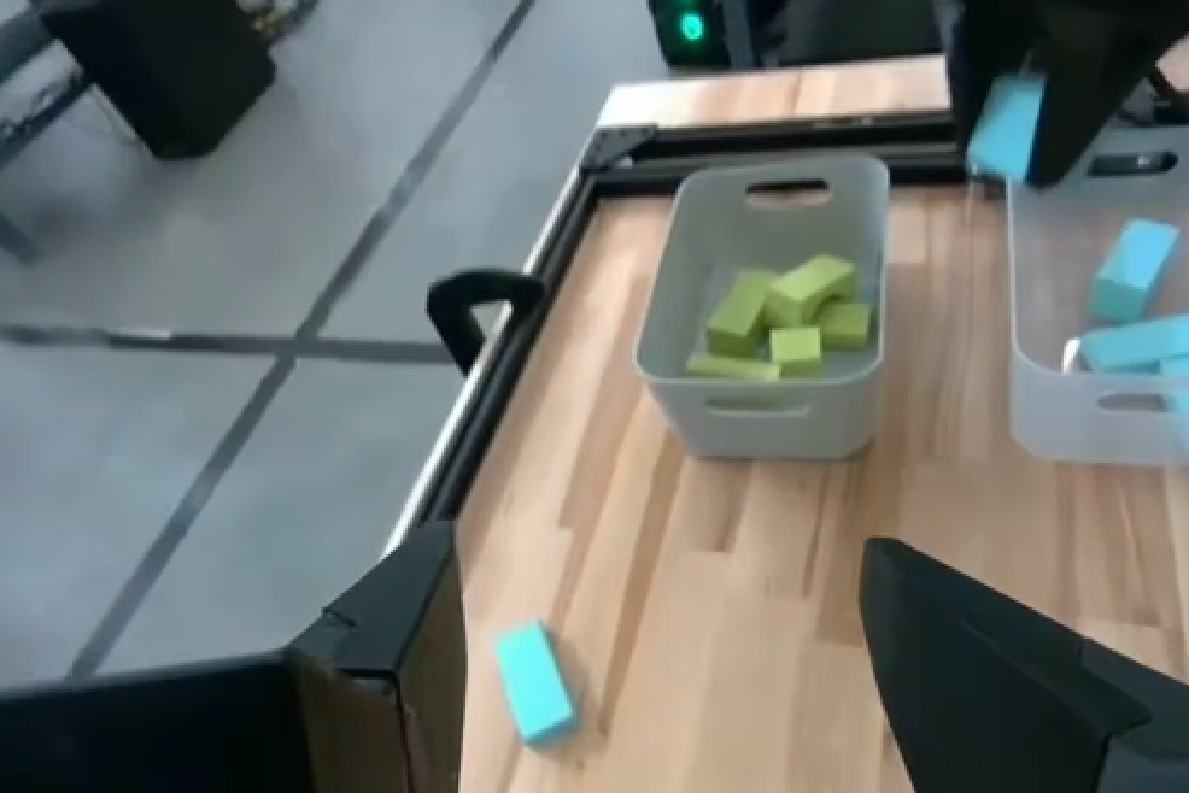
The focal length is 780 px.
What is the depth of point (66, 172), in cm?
315.6
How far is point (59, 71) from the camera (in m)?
3.148
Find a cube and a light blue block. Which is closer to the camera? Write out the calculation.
Cube: at (821, 280), depth ≈ 51.0 cm
Light blue block: at (541, 702), depth ≈ 40.3 cm
Comparison: 40.3 < 51.0
Closer: light blue block
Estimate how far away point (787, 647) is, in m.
0.405
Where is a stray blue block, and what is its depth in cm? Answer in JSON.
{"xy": [1125, 348], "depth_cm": 44.3}
